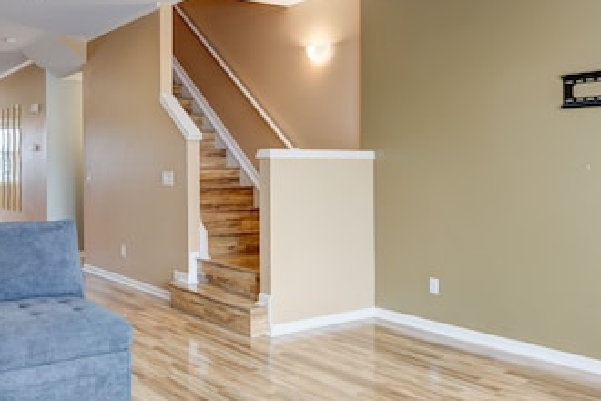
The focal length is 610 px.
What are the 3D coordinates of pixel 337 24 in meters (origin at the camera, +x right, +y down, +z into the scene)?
(0.30, -1.48, 5.15)

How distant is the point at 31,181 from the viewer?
8.37 metres

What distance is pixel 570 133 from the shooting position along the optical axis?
389cm

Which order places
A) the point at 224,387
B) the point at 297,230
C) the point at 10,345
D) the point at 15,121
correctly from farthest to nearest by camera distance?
1. the point at 15,121
2. the point at 297,230
3. the point at 224,387
4. the point at 10,345

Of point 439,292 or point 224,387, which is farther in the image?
point 439,292

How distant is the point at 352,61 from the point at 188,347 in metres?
2.60

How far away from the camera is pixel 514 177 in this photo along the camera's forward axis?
415 centimetres

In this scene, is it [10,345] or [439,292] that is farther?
[439,292]

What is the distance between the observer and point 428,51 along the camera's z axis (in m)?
4.54

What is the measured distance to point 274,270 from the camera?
14.6 feet

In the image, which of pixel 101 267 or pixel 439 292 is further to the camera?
pixel 101 267

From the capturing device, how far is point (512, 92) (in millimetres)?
4131

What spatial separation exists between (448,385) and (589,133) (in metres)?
1.65

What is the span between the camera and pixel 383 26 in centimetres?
481

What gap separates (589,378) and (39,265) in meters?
3.11

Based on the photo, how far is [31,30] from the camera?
6032 mm

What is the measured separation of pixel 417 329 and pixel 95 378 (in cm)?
265

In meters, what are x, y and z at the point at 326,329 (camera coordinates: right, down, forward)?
(0.17, 0.94, 4.66)

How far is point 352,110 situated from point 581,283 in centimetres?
205

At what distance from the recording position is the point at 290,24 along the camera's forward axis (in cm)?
559

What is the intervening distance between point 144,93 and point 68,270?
2670 mm

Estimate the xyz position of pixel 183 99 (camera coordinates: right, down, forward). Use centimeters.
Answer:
(-139, -119, 701)

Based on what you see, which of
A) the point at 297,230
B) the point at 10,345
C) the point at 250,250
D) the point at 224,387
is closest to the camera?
the point at 10,345
